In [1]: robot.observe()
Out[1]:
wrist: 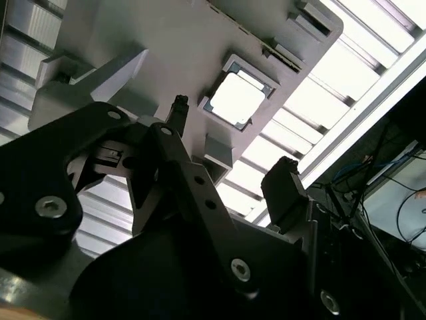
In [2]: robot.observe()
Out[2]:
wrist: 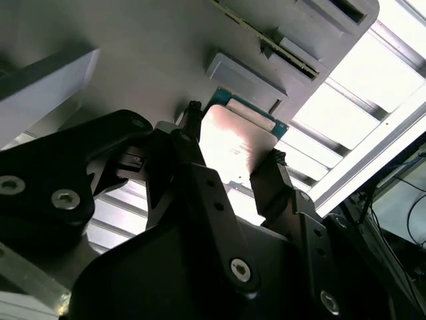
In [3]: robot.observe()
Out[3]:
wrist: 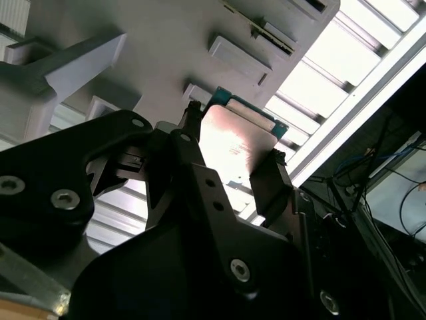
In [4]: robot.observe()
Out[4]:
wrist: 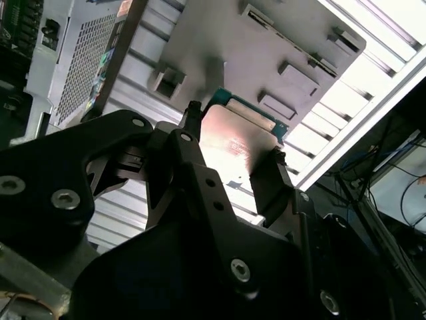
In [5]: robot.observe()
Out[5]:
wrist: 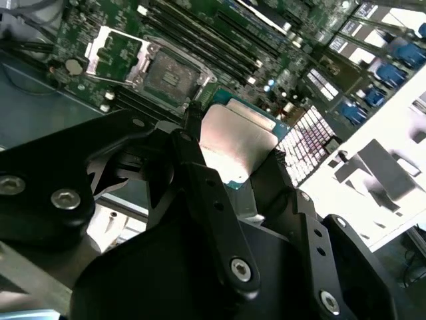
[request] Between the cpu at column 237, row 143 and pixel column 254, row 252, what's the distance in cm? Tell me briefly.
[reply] Looks like 7.5 cm.
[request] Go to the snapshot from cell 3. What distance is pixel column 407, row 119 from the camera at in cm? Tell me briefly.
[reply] About 107.0 cm.
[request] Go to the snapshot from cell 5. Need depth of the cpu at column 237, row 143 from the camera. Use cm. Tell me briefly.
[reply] It's roughly 14.3 cm from the lens.
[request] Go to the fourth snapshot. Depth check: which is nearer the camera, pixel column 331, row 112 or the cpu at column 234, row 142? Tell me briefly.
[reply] That's the cpu at column 234, row 142.
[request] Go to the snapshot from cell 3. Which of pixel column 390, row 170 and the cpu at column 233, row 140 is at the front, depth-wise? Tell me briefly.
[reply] I'd say the cpu at column 233, row 140.
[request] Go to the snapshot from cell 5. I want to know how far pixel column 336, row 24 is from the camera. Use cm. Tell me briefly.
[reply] I'd say 30.8 cm.
